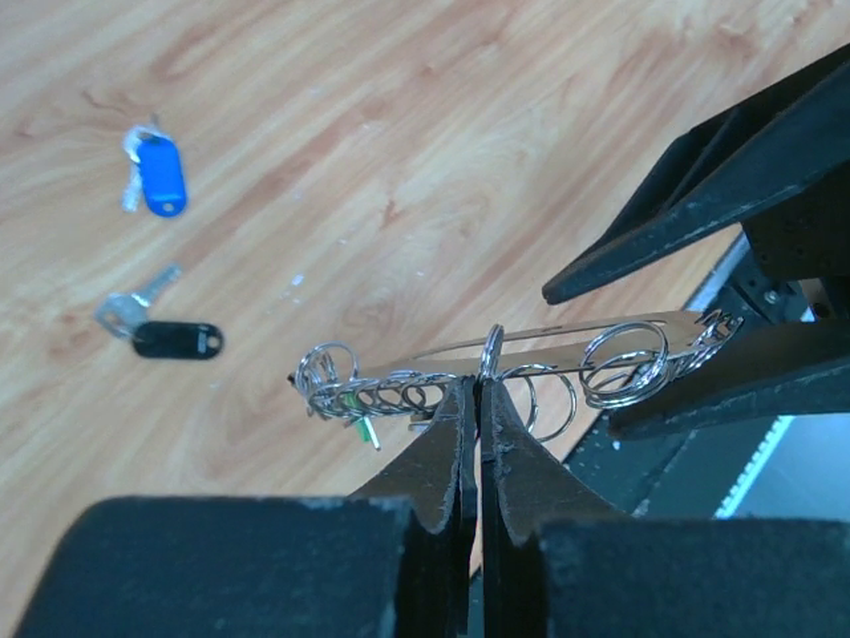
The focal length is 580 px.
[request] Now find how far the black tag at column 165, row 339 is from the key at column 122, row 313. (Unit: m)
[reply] 0.028 meters
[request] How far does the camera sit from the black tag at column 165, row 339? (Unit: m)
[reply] 0.327 meters
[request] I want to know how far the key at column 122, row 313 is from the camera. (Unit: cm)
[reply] 32.5 centimeters
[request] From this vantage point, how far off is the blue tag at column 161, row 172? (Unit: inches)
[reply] 13.3 inches
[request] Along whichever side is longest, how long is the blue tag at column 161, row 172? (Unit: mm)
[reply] 48 millimeters
